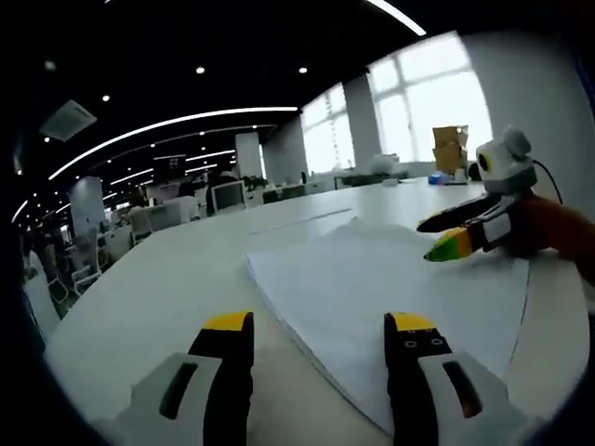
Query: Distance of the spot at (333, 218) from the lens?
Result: ~48.9 cm
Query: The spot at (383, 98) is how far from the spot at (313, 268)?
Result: ~312.0 cm
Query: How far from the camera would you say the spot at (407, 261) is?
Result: ~21.1 cm
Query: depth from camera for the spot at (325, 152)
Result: ~406.3 cm
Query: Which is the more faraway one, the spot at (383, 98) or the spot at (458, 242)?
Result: The spot at (383, 98)
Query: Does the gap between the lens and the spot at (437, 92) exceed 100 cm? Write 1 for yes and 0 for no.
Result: 1
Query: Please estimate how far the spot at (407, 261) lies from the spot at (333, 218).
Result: ~29.1 cm
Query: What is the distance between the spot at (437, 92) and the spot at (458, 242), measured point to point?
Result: ~267.8 cm
